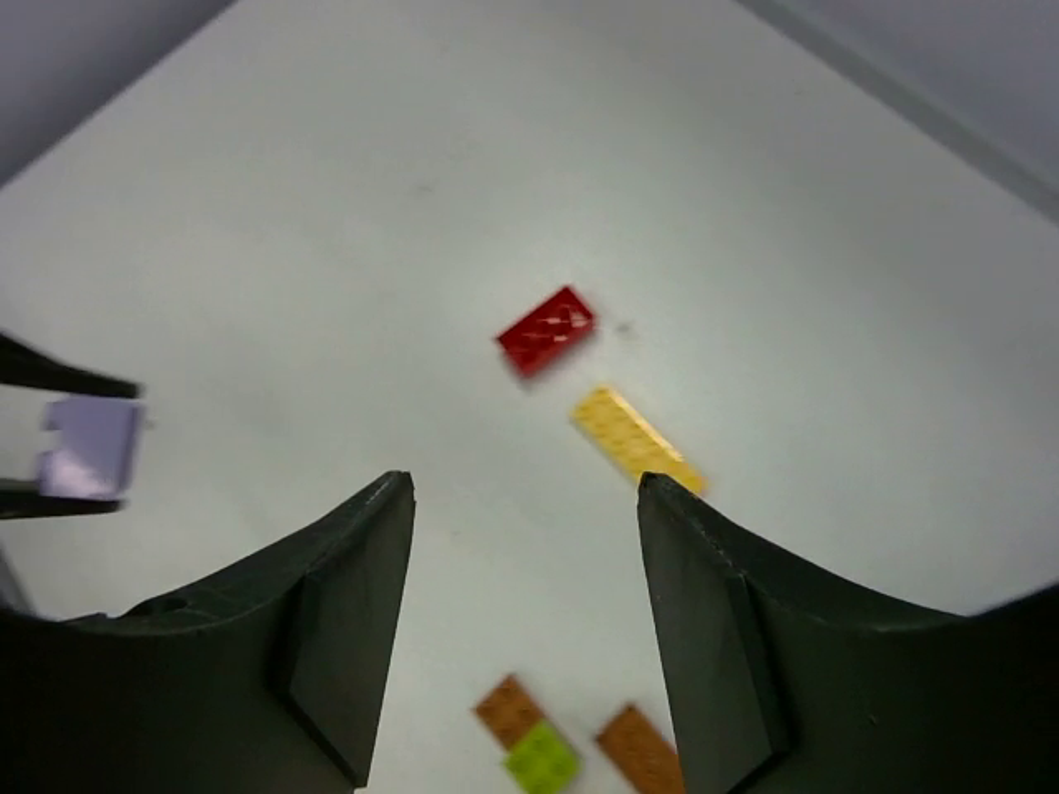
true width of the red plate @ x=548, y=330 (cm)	4
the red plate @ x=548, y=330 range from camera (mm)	438
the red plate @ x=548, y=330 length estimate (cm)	7
